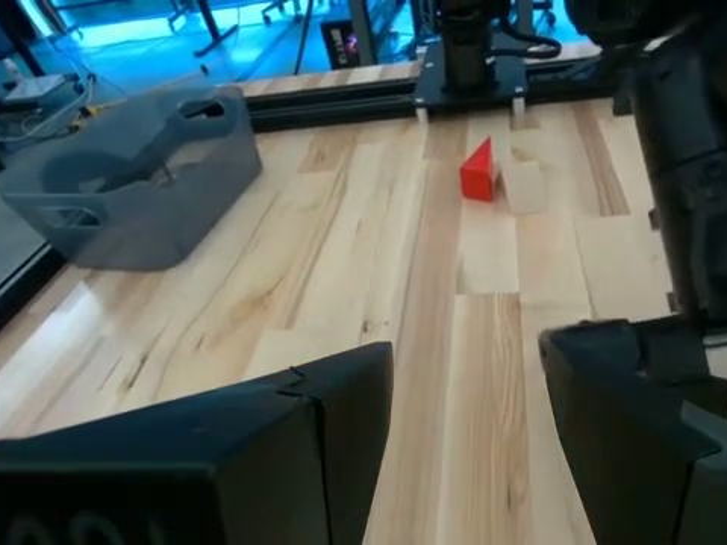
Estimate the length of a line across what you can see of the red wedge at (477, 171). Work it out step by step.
Actual size: about 4.5 cm
Edge pixels: (477, 149), (477, 200)
Size in the image = 200 - 149 = 51 px
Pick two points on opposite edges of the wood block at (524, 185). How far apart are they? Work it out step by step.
Actual size: about 3.4 cm
Edge pixels: (505, 187), (544, 184)
Size in the image = sqrt((544 - 505)^2 + (187 - 184)^2) = 39 px
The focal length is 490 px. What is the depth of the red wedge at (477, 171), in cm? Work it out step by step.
Distance = focal length * actual size / size in the image = 490 * 4.5 / 51 = 43.2 cm
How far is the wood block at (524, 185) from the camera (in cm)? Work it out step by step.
Distance = focal length * actual size / size in the image = 490 * 3.4 / 39 = 42.7 cm
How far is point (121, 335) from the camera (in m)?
0.36
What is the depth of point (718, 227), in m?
0.19
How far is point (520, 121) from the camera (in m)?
0.52
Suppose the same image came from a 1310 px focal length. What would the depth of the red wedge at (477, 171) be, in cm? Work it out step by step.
Distance = focal length * actual size / size in the image = 1310 * 4.5 / 51 = 115.6 cm
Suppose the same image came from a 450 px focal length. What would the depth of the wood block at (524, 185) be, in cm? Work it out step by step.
Distance = focal length * actual size / size in the image = 450 * 3.4 / 39 = 39.2 cm
